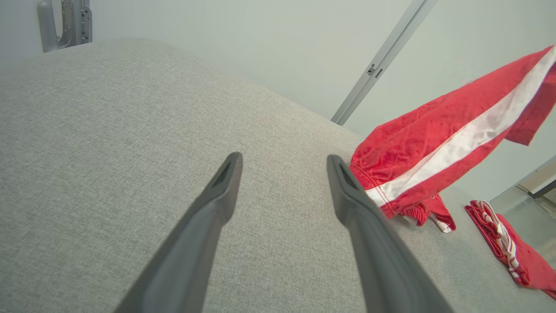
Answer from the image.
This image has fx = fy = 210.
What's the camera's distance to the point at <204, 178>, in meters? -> 0.221m, roughly.
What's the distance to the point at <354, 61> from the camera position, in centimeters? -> I'd say 71.0cm.
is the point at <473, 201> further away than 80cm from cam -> No
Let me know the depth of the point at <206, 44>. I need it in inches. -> Roughly 28.1in.
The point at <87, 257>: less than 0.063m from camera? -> No
